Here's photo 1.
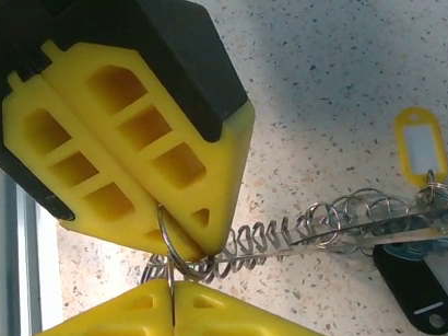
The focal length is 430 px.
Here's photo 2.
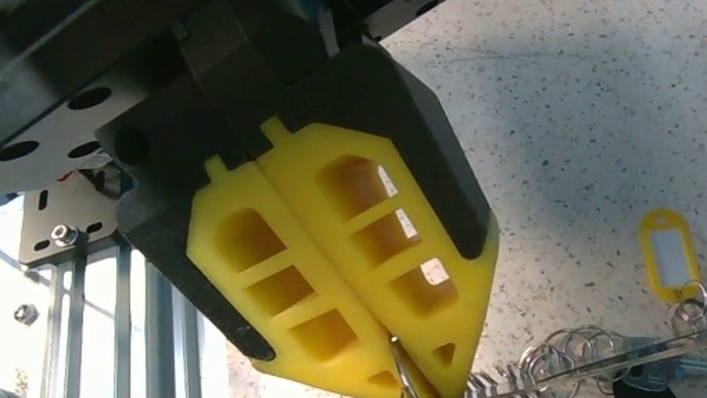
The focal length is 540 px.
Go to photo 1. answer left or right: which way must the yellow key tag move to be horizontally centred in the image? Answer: Left.
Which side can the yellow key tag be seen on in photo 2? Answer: Right.
